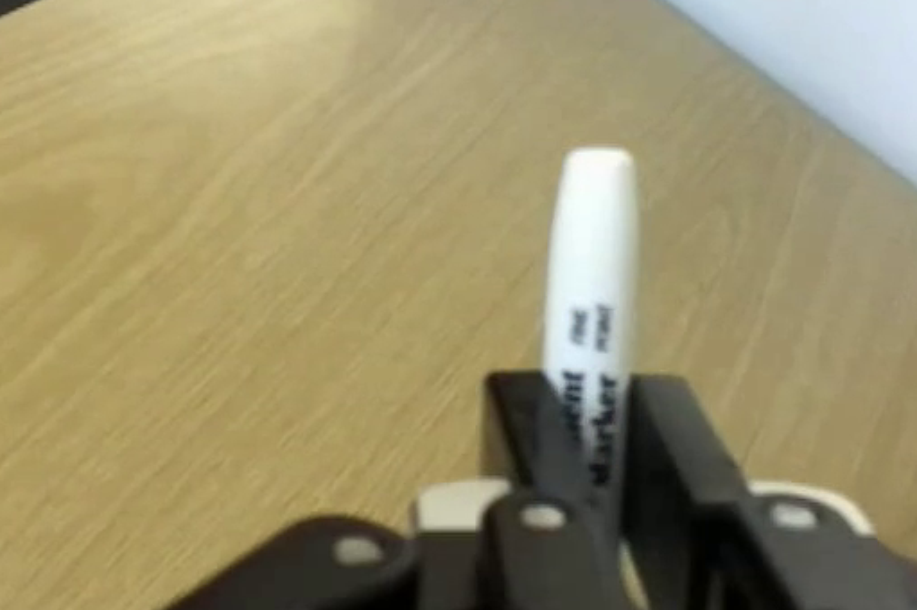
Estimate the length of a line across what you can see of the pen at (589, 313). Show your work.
Actual size ≈ 1.1 cm
Edge pixels: (544, 310), (633, 316)
Size in the image = √((633 - 544)² + (316 - 310)²) = 89 px
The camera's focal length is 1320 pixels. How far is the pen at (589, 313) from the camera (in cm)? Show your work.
Depth = focal length × actual size / size in the image = 1320 × 1.1 / 89 = 16.3 cm
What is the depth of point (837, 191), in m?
0.793
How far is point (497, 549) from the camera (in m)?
0.122
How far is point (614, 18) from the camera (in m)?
0.811
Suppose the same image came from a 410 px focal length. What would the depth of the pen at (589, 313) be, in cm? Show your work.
Depth = focal length × actual size / size in the image = 410 × 1.1 / 89 = 5.1 cm
